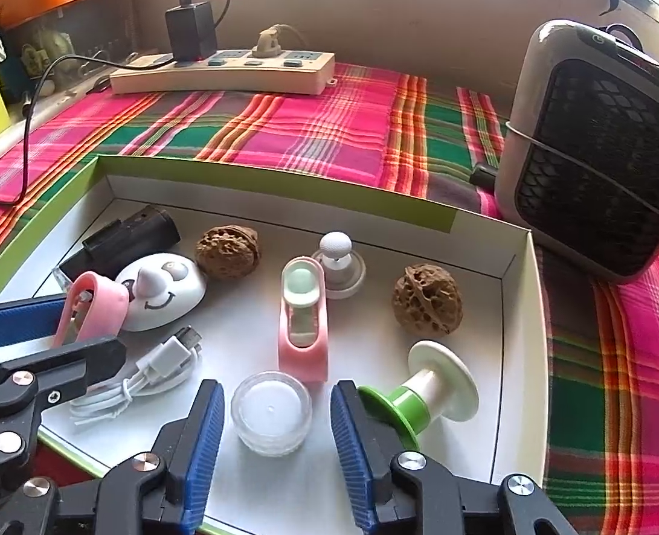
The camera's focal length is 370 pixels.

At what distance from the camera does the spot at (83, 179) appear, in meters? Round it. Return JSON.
{"value_m": 0.18}
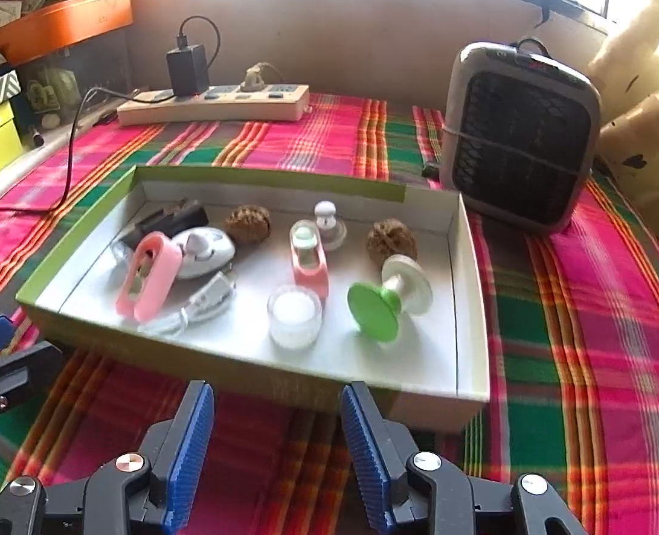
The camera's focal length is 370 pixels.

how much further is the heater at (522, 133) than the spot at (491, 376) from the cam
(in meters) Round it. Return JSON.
{"value_m": 0.05}
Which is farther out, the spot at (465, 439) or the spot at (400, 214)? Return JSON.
{"value": "spot at (400, 214)"}
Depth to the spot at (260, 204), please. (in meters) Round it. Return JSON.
{"value_m": 0.26}
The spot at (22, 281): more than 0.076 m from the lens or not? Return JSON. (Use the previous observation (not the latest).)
{"value": true}
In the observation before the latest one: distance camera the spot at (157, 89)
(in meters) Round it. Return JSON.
{"value_m": 0.35}
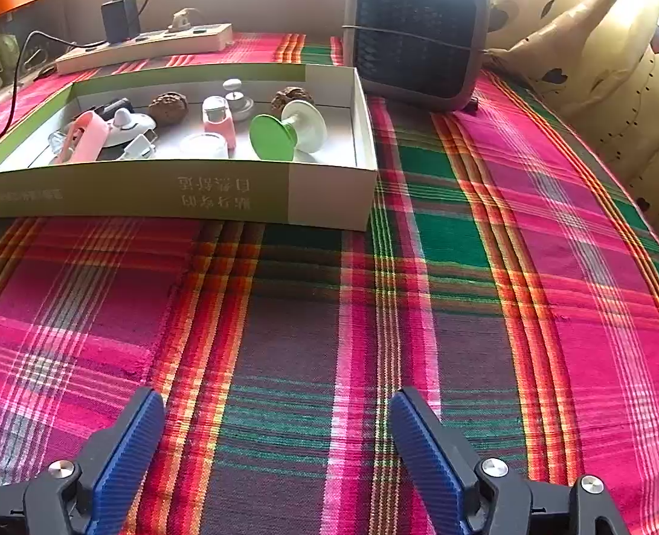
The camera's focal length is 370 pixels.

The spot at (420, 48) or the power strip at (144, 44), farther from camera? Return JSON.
{"value": "power strip at (144, 44)"}
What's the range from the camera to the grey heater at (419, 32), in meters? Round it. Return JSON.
{"value_m": 0.25}
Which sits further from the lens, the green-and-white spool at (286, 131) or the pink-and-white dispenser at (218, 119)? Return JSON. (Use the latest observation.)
{"value": "pink-and-white dispenser"}
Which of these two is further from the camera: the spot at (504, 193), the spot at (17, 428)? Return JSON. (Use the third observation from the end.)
{"value": "spot at (504, 193)"}
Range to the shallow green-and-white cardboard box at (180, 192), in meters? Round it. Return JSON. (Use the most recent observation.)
{"value_m": 0.16}
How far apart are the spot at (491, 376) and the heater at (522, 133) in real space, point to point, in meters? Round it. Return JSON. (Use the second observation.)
{"value_m": 0.16}
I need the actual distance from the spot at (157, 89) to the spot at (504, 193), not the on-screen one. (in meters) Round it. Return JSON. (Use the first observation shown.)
{"value_m": 0.36}
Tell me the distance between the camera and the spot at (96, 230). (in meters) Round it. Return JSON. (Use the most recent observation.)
{"value_m": 0.17}
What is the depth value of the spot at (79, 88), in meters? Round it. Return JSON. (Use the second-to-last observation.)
{"value_m": 0.47}
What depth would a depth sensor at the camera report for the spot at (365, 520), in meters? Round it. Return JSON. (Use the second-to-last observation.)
{"value_m": 0.12}
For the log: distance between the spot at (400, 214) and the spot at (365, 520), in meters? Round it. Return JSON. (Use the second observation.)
{"value_m": 0.19}
